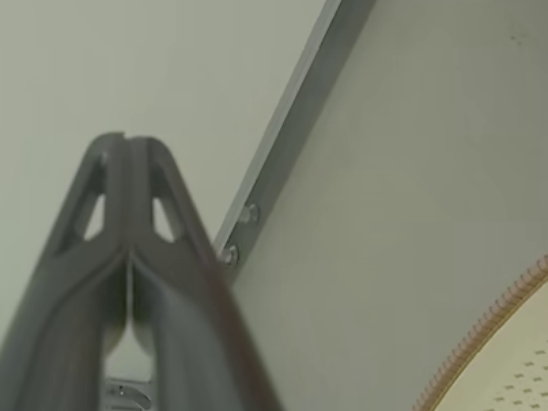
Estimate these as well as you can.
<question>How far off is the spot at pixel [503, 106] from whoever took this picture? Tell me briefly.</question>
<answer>Estimated at 28.7in.</answer>
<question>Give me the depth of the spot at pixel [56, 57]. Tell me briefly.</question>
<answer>Estimated at 32.1in.</answer>
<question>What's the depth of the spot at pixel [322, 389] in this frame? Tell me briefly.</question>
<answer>The depth is 36.4in.</answer>
